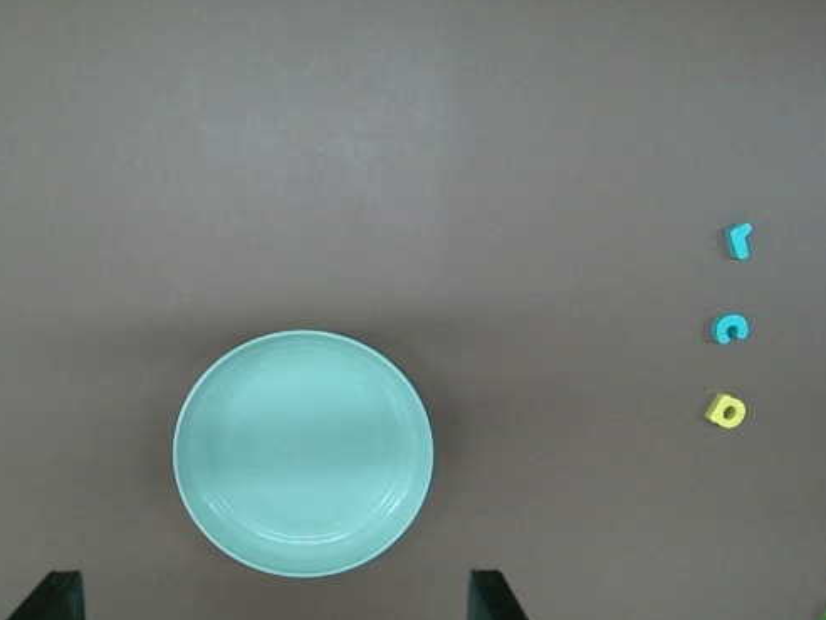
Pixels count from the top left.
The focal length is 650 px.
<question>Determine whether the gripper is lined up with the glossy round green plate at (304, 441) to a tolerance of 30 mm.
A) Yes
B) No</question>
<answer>B</answer>
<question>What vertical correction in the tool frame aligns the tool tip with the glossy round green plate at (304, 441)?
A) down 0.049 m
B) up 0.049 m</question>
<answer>A</answer>
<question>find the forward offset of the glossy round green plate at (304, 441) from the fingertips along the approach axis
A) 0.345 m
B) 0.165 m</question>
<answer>A</answer>
